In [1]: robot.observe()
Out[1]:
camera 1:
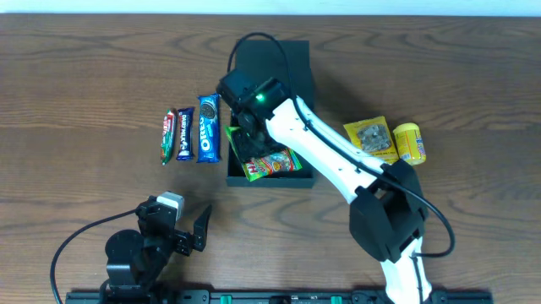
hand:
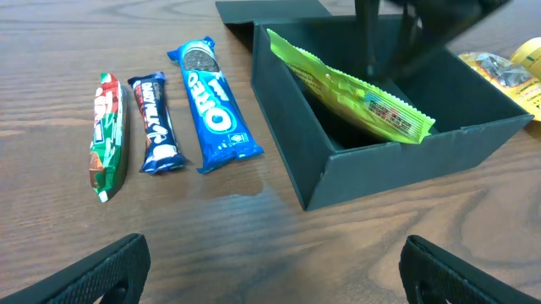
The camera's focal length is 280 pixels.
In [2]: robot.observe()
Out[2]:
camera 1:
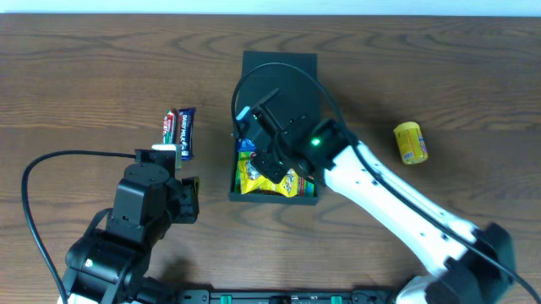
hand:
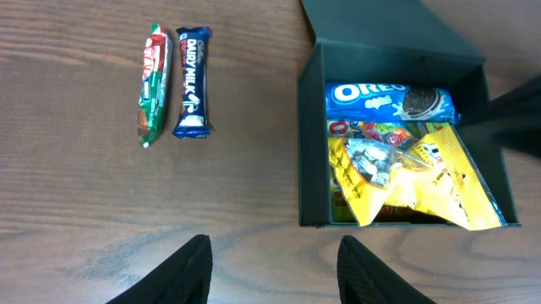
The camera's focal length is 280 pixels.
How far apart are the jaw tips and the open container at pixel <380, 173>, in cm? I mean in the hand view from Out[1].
15.7
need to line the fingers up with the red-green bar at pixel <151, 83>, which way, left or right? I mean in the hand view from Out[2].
left
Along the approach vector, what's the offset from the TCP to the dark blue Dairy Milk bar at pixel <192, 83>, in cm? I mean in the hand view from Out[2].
22.7
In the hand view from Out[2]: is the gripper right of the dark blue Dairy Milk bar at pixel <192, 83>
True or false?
true
